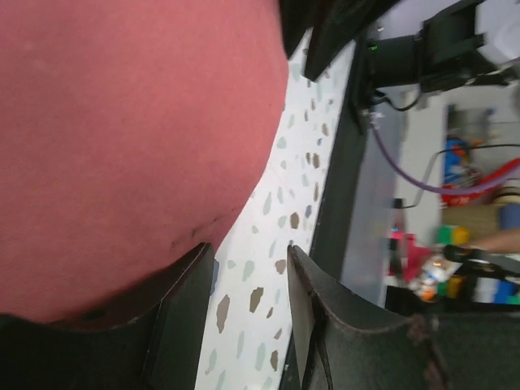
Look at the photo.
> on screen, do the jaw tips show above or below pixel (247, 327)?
above
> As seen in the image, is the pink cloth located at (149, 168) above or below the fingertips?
above
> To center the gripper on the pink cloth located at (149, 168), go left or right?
left
